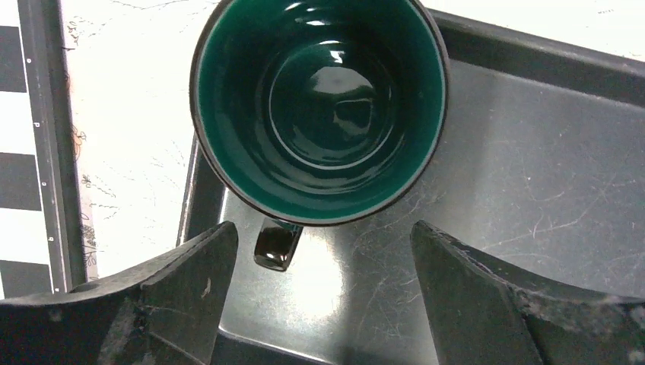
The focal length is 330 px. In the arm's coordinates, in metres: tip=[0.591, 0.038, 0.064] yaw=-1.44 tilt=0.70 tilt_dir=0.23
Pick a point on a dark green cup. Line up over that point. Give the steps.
Dark green cup: at (290, 70)
Where the gripper would land: (333, 199)
Offset right in the image ~ -0.016 m
Offset up in the image ~ 0.070 m
Image right, in the arm's axes = (cos(yaw), sin(yaw)) = (cos(-1.44), sin(-1.44)) = (0.130, -0.991)
Image up, in the arm's axes = (-sin(yaw), cos(yaw)) = (0.991, 0.130)
Move = offset right * image right + offset up * image up = -0.016 * (0.130, -0.991) + 0.070 * (0.991, 0.130) = (0.067, 0.025) m
Goal = tip + move = (0.591, 0.038) + (0.067, 0.025) = (0.658, 0.063) m
Length of the move = sqrt(0.067**2 + 0.025**2) = 0.072 m
Lined up to begin with (within 0.02 m)? 0.072 >= 0.02, so no
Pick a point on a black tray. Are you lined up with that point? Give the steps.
Black tray: at (529, 188)
Where the gripper would land: (333, 199)
Offset right in the image ~ 0.116 m
Offset up in the image ~ 0.007 m
Image right, in the arm's axes = (cos(yaw), sin(yaw)) = (cos(-1.44), sin(-1.44)) = (0.130, -0.991)
Image up, in the arm's axes = (-sin(yaw), cos(yaw)) = (0.991, 0.130)
Move = offset right * image right + offset up * image up = 0.116 * (0.130, -0.991) + 0.007 * (0.991, 0.130) = (0.022, -0.114) m
Goal = tip + move = (0.591, 0.038) + (0.022, -0.114) = (0.613, -0.076) m
Length of the move = sqrt(0.022**2 + (-0.114)**2) = 0.116 m
Lined up (within 0.02 m)? 0.116 >= 0.02, so no
